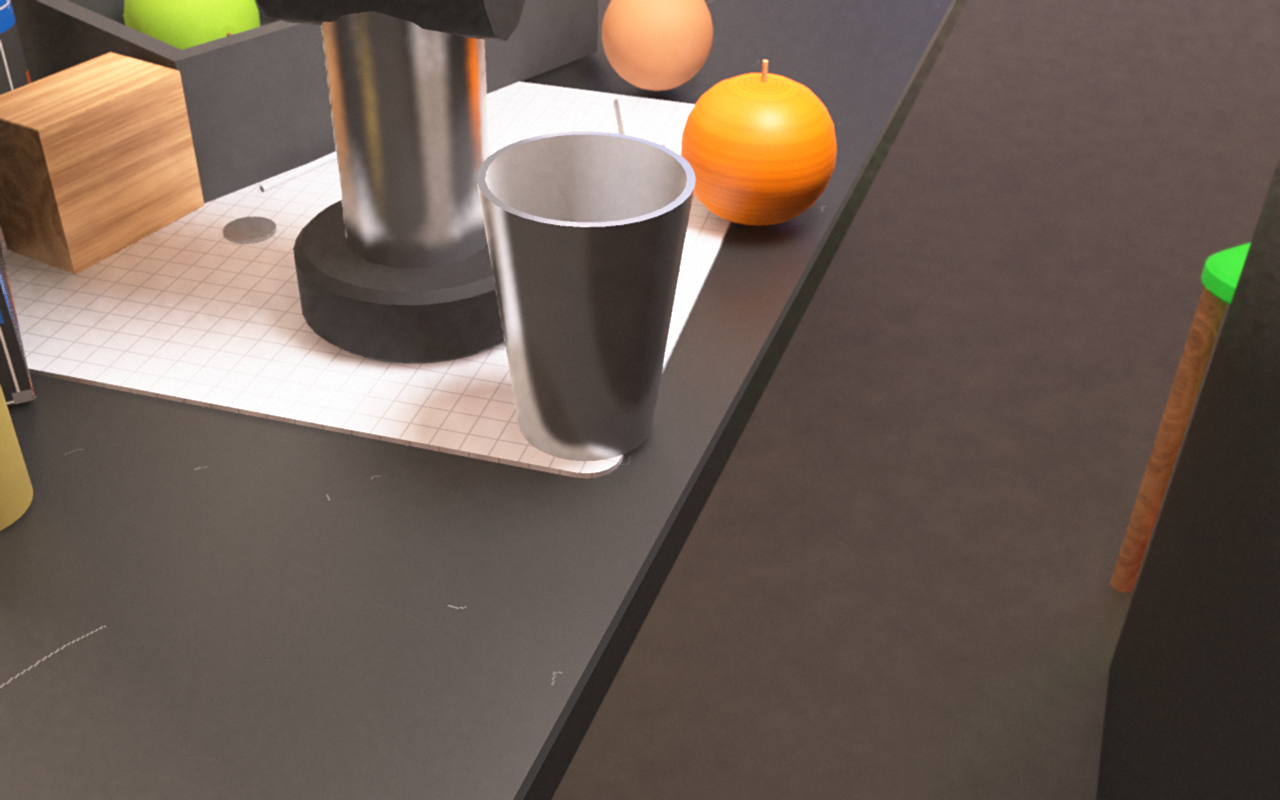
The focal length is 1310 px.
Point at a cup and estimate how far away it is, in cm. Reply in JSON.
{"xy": [585, 282], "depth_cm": 44.2}
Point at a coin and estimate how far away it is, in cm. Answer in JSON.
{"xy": [249, 230], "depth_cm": 63.6}
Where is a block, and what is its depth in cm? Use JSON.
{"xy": [94, 161], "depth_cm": 59.0}
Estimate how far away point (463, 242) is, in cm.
54.6
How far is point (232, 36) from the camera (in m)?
0.65
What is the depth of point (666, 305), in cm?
46.9
